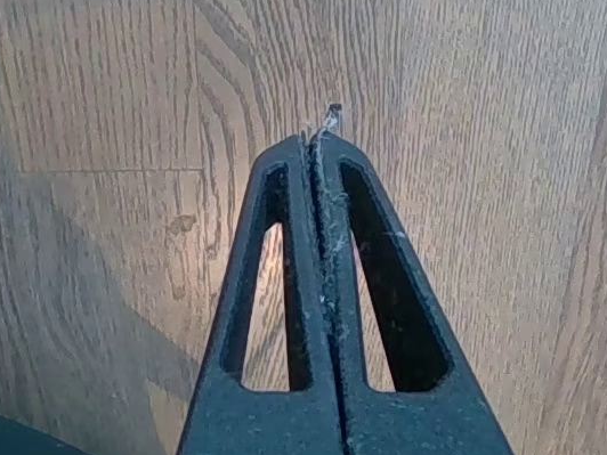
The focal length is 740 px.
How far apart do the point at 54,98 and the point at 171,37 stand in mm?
84

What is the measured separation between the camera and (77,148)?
0.455 metres

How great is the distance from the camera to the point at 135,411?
21.78 inches

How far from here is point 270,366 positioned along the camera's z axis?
53.5cm

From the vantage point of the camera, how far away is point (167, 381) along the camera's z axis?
0.541m

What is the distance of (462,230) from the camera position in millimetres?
491

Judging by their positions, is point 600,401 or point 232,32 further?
point 600,401

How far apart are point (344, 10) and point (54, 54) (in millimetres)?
174

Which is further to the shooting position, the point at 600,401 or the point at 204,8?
the point at 600,401

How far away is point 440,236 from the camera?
492 millimetres

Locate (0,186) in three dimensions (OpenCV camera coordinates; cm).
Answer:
(-19.7, -2.7, 46.5)

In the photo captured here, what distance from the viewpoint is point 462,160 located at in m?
0.468

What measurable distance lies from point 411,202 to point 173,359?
0.205m

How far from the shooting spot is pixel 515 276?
1.672ft

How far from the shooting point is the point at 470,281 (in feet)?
1.671

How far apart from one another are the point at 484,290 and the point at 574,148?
112 millimetres

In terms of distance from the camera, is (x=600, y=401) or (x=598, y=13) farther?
(x=600, y=401)

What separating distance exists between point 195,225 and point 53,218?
0.311ft

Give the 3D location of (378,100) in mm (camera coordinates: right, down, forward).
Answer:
(45, -77, 448)

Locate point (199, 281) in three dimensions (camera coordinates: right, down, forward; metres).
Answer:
(-0.072, 0.036, 0.504)

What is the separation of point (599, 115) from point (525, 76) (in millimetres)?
55
